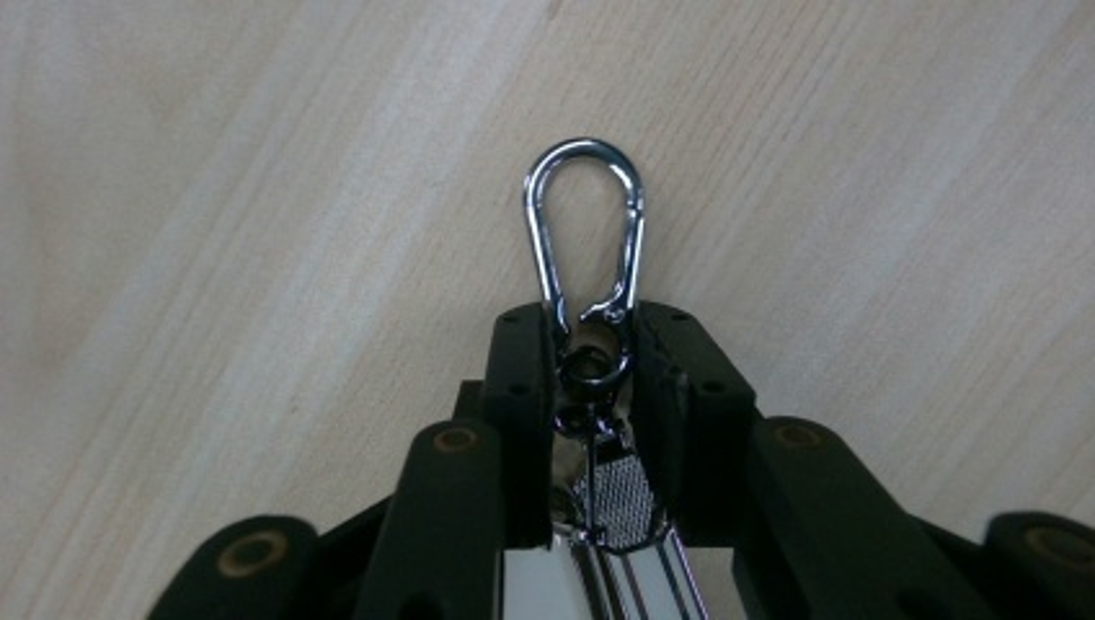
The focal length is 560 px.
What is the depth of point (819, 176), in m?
0.105
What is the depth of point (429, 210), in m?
0.107
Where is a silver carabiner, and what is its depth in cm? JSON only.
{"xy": [610, 313], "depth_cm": 9.1}
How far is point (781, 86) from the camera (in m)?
0.102
